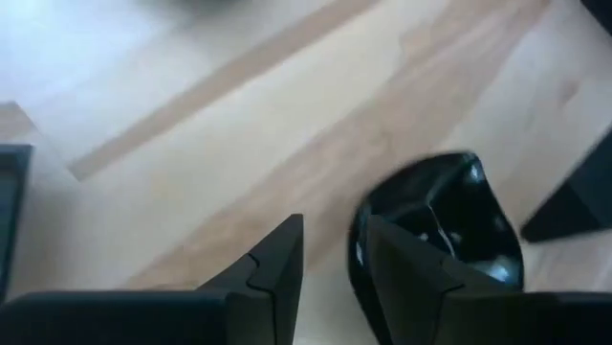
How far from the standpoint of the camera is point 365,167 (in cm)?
16.5

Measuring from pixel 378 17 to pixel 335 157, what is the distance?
102mm

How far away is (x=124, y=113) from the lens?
5.44 inches

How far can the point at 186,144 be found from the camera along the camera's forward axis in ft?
0.466

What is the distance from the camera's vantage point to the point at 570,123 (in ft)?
0.724

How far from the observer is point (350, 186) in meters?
0.159

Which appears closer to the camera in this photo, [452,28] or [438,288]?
[438,288]

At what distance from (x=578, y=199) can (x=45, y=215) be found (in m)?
0.240

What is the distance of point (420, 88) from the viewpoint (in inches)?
7.48

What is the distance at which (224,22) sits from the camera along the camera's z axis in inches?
6.48

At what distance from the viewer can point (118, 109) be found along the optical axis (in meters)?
0.138

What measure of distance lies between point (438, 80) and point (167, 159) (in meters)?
0.165

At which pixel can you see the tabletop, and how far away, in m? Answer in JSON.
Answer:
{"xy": [192, 135], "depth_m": 0.144}

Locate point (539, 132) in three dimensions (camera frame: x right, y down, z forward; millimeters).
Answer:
(159, -28, 209)

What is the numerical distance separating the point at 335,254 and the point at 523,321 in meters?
0.110

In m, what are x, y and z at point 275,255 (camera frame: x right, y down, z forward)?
(-0.007, 0.019, 0.074)

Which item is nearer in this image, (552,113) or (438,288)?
(438,288)

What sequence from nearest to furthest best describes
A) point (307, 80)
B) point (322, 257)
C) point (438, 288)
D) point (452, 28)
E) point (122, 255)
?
1. point (438, 288)
2. point (122, 255)
3. point (322, 257)
4. point (307, 80)
5. point (452, 28)
